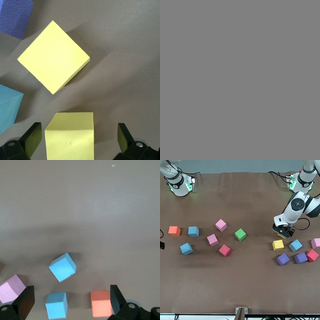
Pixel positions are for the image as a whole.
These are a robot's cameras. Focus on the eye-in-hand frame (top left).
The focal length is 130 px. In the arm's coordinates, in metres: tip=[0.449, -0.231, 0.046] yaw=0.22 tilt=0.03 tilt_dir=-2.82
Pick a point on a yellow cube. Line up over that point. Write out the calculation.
Yellow cube: at (69, 136)
Where the gripper would land: (79, 130)
Offset right in the picture ~ -0.011 m
Offset up in the picture ~ -0.005 m
Picture right, in the arm's axes = (cos(yaw), sin(yaw)) = (cos(0.22), sin(0.22)) = (0.976, 0.218)
Picture up, in the arm's axes = (-sin(yaw), cos(yaw)) = (-0.218, 0.976)
Move = offset right * picture right + offset up * picture up = -0.011 * (0.976, 0.218) + (-0.005) * (-0.218, 0.976) = (-0.010, -0.007) m
Target = tip + move = (0.449, -0.231) + (-0.010, -0.007) = (0.439, -0.238) m
Distance to move = sqrt((-0.010)**2 + (-0.007)**2) = 0.012 m
Lined up to begin with (within 0.02 m)? 0.012 < 0.02, so yes
